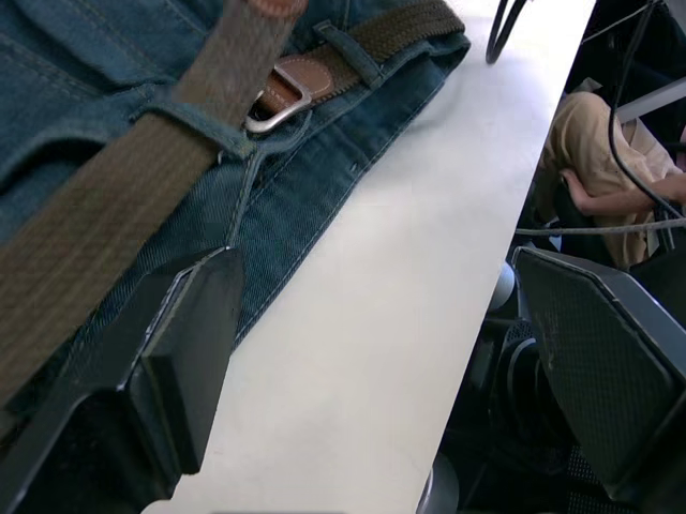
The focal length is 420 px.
Which lies at a shorter distance from the camera: the spot at pixel [363, 180] or the spot at pixel [591, 372]?
1: the spot at pixel [363, 180] 2: the spot at pixel [591, 372]
=> 2
How far away does the spot at pixel [317, 105] sit from the point where this was shot?
1: 50.0 cm 2: 12.8 cm 3: 20.2 cm 4: 31.8 cm
=> 3
Guess how far the spot at pixel [635, 321] is from the lens.
1: 10.6 cm 2: 3.8 cm 3: 6.3 cm
=> 3
What distance is the spot at pixel [585, 271] from the camera at?
1: 23.6 cm 2: 7.6 cm 3: 13.4 cm 4: 41.5 cm
=> 2
Report the depth value at the spot at pixel [607, 383].
1: 11.6 cm 2: 6.9 cm
=> 2
